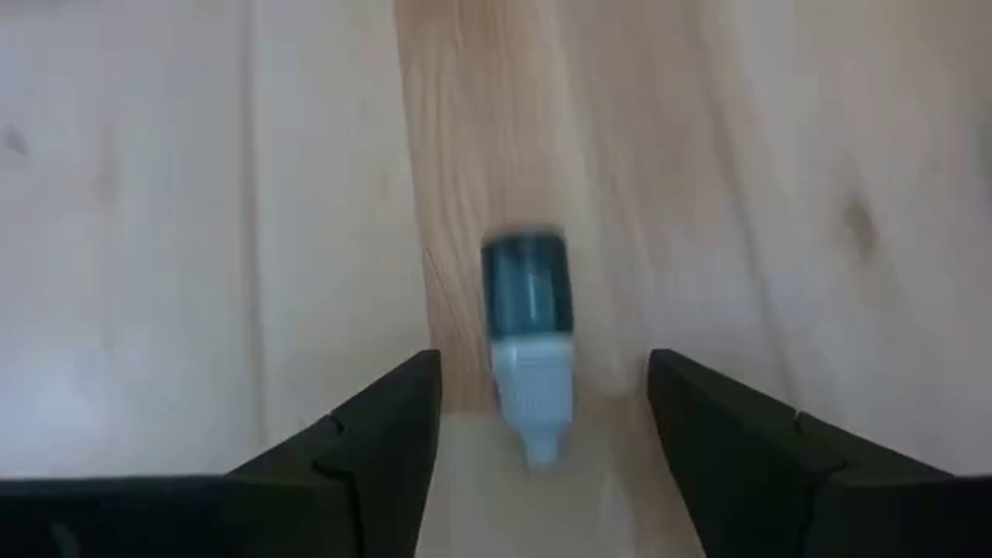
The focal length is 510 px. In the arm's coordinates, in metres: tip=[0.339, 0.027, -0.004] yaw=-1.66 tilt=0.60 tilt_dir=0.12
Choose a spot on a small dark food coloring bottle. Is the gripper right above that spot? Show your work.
Small dark food coloring bottle: pixel (527, 295)
Going straight down, the gripper lands at: (546, 367)
Offset right in the picture ~ -0.003 m
Offset up in the picture ~ 0.014 m
Picture right, in the arm's axes = (cos(yaw), sin(yaw)) = (cos(-1.66), sin(-1.66)) = (-0.089, -0.996)
Picture up, in the arm's axes = (-sin(yaw), cos(yaw)) = (0.996, -0.089)
Move = offset right * picture right + offset up * picture up = -0.003 * (-0.089, -0.996) + 0.014 * (0.996, -0.089) = (0.014, 0.002) m
Target = tip + move = (0.339, 0.027) + (0.014, 0.002) = (0.353, 0.029) m
Length of the move = sqrt(0.014**2 + 0.002**2) = 0.014 m
Lined up (within 0.02 m)? 0.014 < 0.02, so yes
